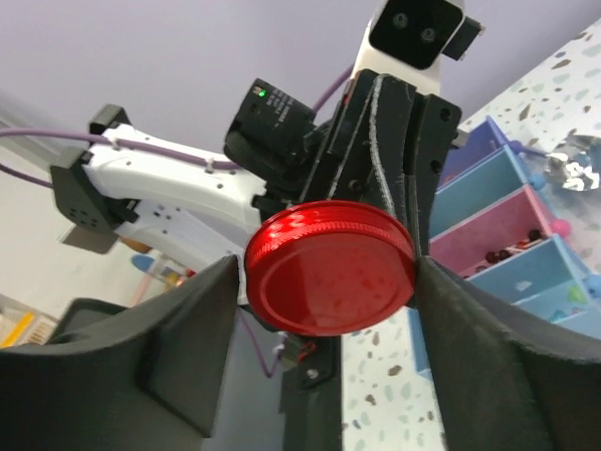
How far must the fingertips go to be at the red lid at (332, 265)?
Approximately 23 millimetres
